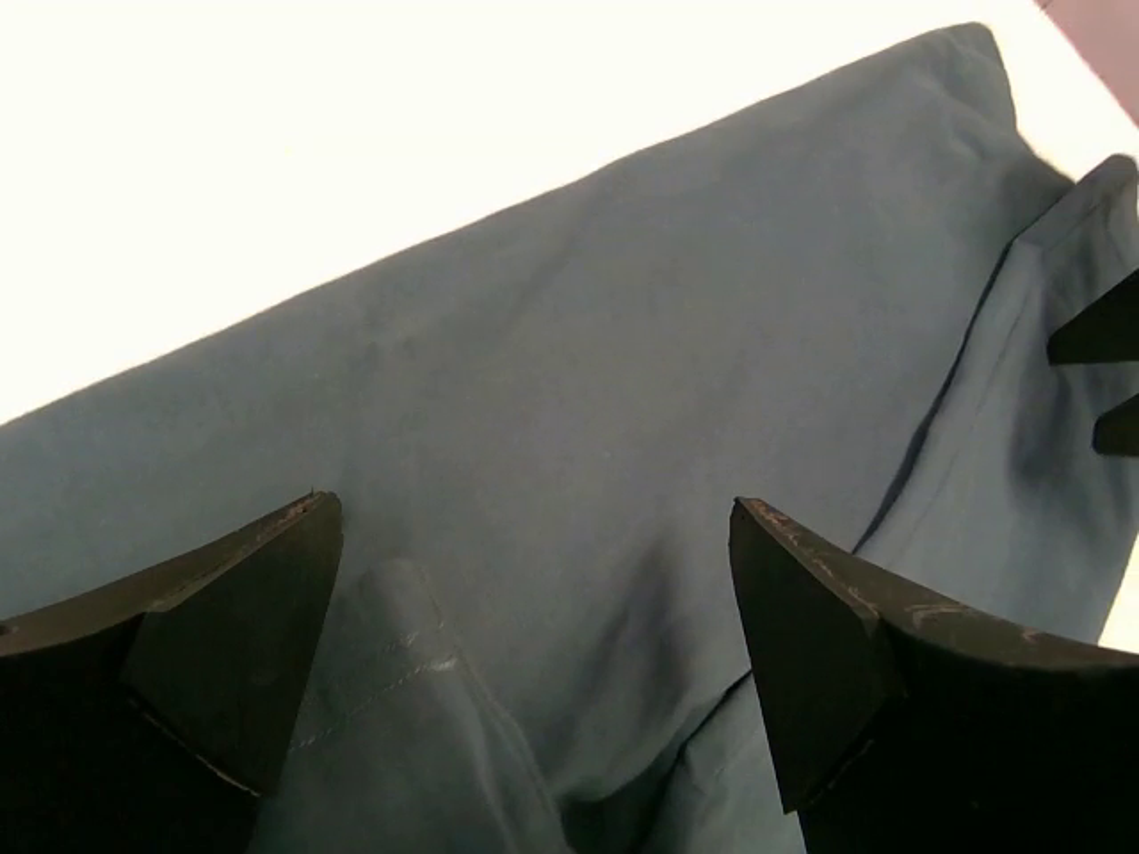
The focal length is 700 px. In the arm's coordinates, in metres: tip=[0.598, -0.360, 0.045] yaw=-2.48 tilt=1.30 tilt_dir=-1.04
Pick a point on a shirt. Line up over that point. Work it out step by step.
Shirt: at (401, 685)
Where the gripper would land: (492, 536)
Error right in the image ≈ -0.020 m
Error up in the image ≈ -0.035 m
Image right, in the arm's axes = (cos(yaw), sin(yaw)) = (cos(-2.48), sin(-2.48)) = (-0.789, -0.614)
Image up, in the arm's axes = (-sin(yaw), cos(yaw)) = (0.614, -0.789)
Move = error right * image right + error up * image up = -0.020 * (-0.789, -0.614) + (-0.035) * (0.614, -0.789) = (-0.006, 0.040) m
Target = tip + move = (0.598, -0.360) + (-0.006, 0.040) = (0.592, -0.320) m
Distance to move = sqrt((-0.006)^2 + 0.040^2) = 0.040 m
Lined up before moving (within 0.02 m)? 0.040 >= 0.02, so no
